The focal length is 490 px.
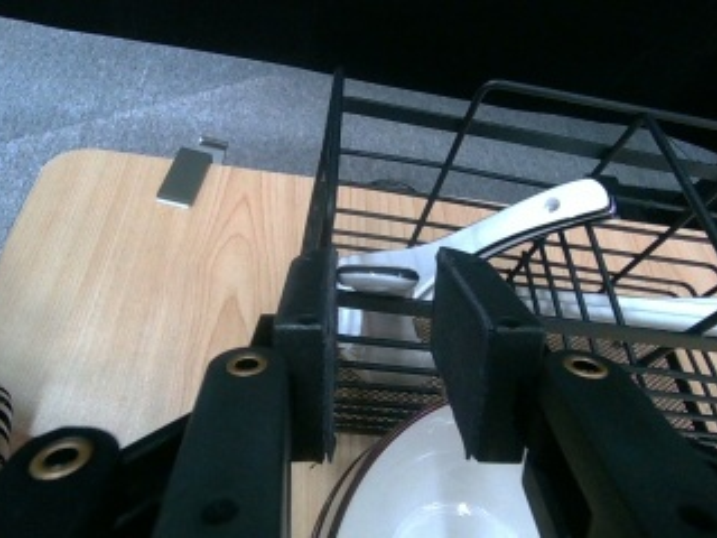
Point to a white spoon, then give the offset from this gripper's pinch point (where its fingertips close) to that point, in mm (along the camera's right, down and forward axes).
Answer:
[491,240], offset (47, -17, 77)

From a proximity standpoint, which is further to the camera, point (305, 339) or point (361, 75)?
point (361, 75)

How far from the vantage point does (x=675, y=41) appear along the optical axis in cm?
106.5

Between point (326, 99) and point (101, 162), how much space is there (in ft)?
3.638

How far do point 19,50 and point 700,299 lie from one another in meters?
1.556

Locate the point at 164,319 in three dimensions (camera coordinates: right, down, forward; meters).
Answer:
(-0.099, 0.026, 0.243)

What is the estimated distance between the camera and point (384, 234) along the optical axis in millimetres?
309

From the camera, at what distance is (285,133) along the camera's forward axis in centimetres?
122.2

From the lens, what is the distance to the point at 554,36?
41.84 inches

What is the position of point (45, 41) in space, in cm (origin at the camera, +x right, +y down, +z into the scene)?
(-83.8, -60.9, 125.6)

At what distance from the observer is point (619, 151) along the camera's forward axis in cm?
18.2

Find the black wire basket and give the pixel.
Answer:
(559, 245)

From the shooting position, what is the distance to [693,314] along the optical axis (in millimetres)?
189

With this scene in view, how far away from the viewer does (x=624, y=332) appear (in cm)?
13.4

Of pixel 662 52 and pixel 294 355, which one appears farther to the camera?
pixel 662 52

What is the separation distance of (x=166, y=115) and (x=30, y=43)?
456mm

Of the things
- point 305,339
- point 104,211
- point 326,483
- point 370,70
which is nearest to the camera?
point 305,339

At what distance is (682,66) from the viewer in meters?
1.114

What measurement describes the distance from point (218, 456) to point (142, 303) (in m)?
0.214
